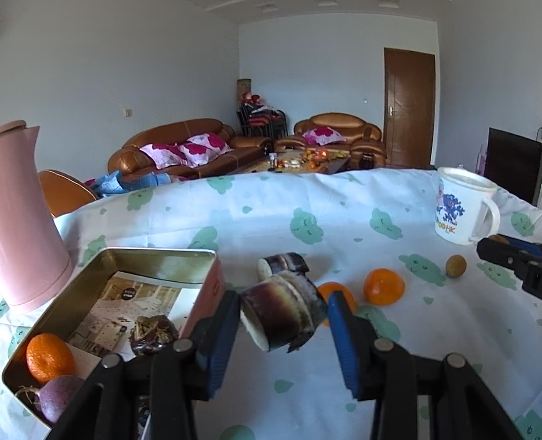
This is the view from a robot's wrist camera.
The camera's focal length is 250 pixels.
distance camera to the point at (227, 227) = 13.8 in
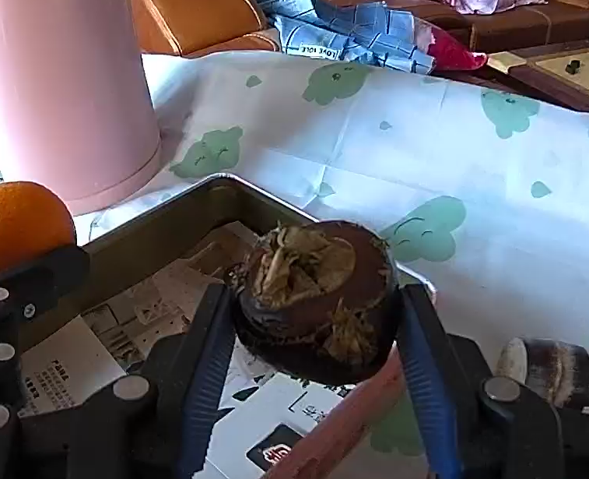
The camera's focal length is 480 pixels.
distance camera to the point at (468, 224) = 11.7 in
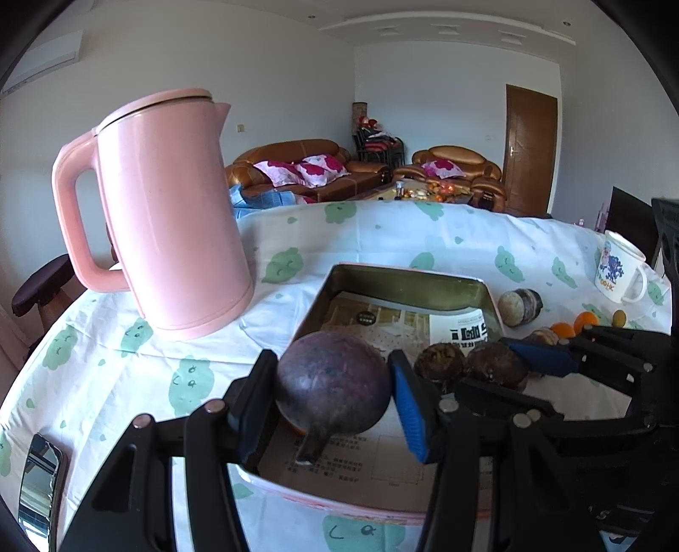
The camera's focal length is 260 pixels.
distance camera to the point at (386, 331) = 9.2 in
